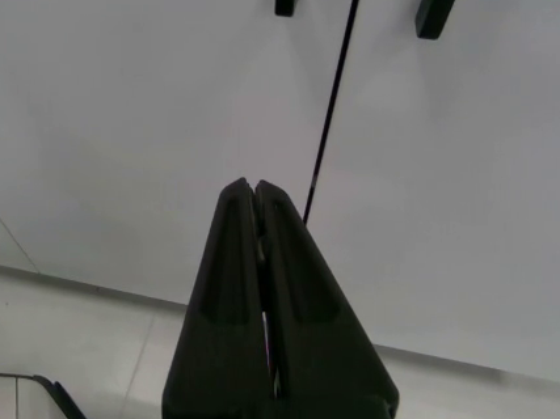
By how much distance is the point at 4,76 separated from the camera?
12.00 inches

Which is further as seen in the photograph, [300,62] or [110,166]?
[110,166]

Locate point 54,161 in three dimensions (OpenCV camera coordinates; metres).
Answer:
(-0.224, -0.047, 0.394)

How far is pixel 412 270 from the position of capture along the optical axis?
1.549ft

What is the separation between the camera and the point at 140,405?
63.5cm

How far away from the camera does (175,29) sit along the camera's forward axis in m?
0.26

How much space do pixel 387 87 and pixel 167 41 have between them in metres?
0.14

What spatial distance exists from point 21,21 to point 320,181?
0.25 metres

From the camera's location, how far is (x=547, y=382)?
72.6 cm

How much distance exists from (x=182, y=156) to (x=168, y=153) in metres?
0.01

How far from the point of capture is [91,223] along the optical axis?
1.610 feet

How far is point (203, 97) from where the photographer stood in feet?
1.01

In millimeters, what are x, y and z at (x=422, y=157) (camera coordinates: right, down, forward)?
(103, -38, 327)

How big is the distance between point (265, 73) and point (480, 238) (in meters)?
0.26

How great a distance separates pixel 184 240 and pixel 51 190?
0.525 feet

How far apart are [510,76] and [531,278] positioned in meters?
0.27

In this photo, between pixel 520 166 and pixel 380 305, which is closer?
pixel 520 166

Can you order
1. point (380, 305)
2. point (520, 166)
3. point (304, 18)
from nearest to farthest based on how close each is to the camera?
point (304, 18) < point (520, 166) < point (380, 305)

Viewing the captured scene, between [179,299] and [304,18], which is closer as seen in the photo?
[304,18]

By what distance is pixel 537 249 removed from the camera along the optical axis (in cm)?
41.3

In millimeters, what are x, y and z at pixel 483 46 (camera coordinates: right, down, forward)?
(111, -90, 247)

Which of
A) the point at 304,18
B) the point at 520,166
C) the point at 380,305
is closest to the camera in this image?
the point at 304,18

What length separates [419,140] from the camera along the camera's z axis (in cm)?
31.3
